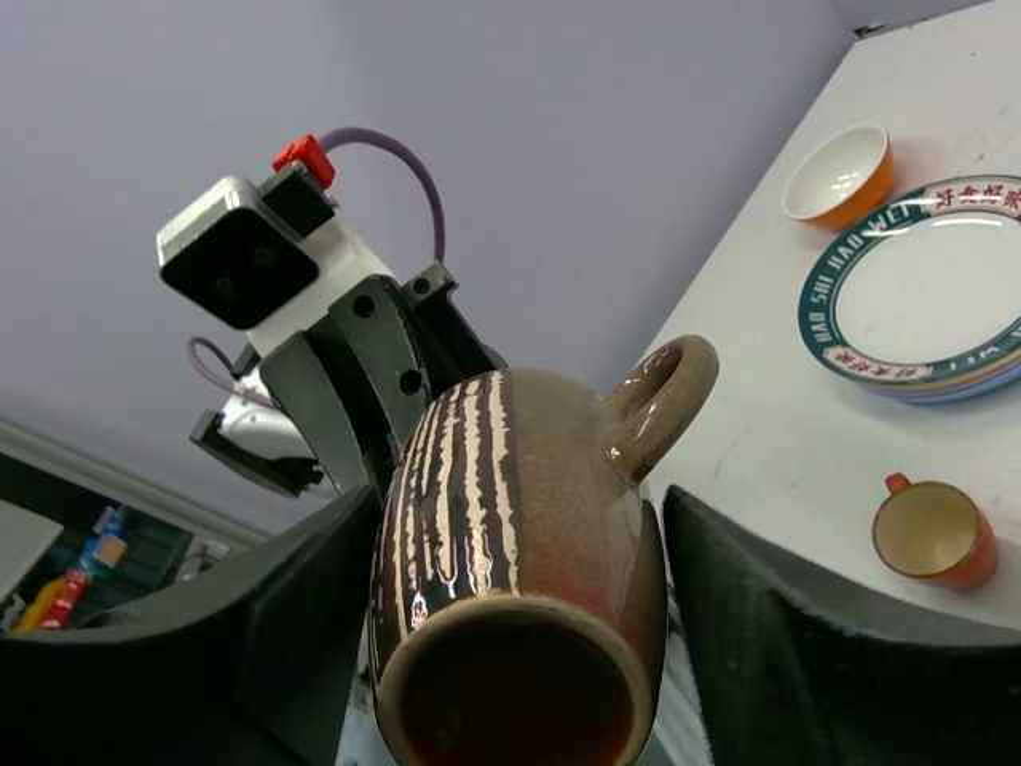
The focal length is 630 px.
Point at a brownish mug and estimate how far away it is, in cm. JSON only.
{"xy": [519, 615], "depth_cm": 9.1}
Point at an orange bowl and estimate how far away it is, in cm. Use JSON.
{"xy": [846, 163], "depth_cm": 66.5}
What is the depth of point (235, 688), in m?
0.063
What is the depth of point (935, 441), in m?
0.466
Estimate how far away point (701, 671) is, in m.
0.094
